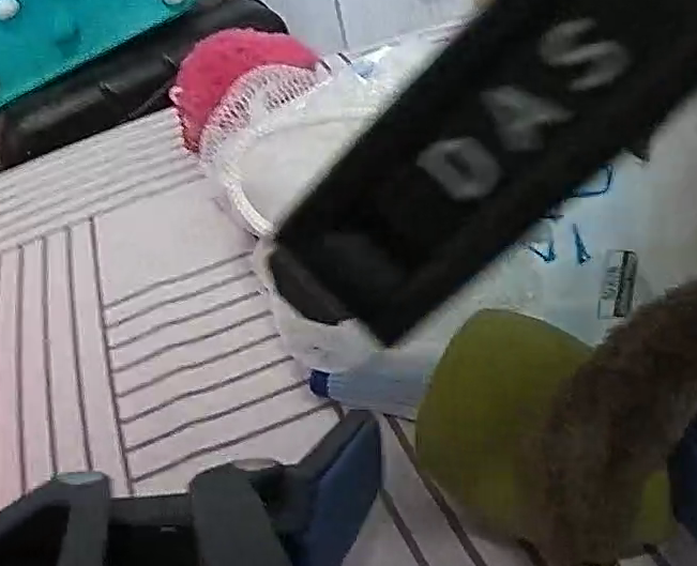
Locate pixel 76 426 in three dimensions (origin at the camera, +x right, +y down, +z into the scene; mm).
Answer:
(-77, 39, 211)

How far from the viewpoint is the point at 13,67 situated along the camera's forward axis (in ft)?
2.541

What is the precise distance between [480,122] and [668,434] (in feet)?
0.218

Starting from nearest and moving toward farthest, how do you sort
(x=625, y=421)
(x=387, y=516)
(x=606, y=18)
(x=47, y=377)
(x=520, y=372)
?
(x=606, y=18)
(x=625, y=421)
(x=520, y=372)
(x=387, y=516)
(x=47, y=377)

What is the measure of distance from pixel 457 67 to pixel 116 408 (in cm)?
16.4

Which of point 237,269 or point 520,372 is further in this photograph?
point 237,269

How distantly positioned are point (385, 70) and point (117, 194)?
0.118 meters

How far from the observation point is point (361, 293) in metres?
0.096

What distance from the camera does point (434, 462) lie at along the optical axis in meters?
0.155

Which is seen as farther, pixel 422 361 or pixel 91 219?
pixel 91 219

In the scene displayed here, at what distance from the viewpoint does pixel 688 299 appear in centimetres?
13.3

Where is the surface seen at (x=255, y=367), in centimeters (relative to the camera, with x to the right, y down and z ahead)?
(-2.5, 2.3, 21.4)

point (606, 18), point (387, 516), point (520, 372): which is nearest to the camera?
point (606, 18)

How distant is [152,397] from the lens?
0.700 ft

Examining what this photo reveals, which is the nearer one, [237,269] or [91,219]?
[237,269]

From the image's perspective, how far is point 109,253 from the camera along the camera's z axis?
0.276 m

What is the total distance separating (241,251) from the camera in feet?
0.844

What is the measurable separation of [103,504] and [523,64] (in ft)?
0.241

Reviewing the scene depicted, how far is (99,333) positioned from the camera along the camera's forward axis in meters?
0.242

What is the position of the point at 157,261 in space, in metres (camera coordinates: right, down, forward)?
(-0.064, -0.007, 0.264)

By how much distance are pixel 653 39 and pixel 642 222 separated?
0.098 meters

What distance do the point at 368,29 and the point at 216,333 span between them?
97.9 cm

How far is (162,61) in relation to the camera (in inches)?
31.79
